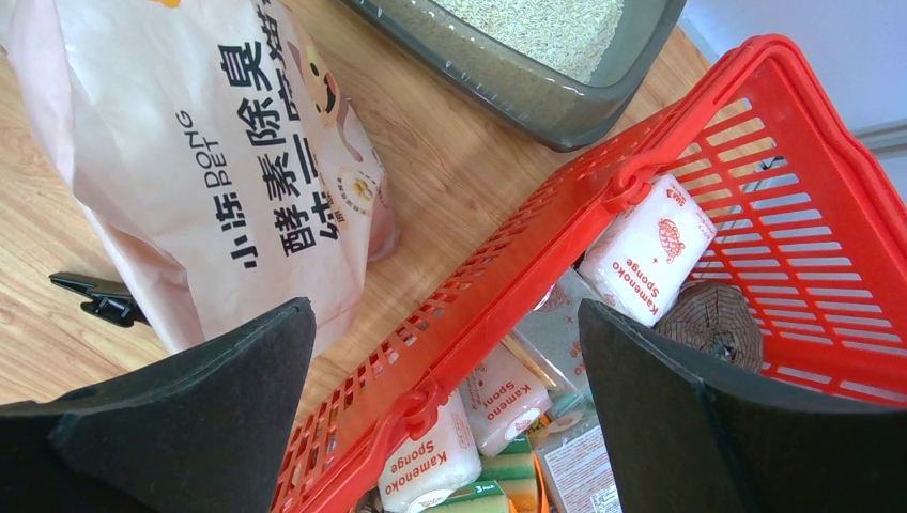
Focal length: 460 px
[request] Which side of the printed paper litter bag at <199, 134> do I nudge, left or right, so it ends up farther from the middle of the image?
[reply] right
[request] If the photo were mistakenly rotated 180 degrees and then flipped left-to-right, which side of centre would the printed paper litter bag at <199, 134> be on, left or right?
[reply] left
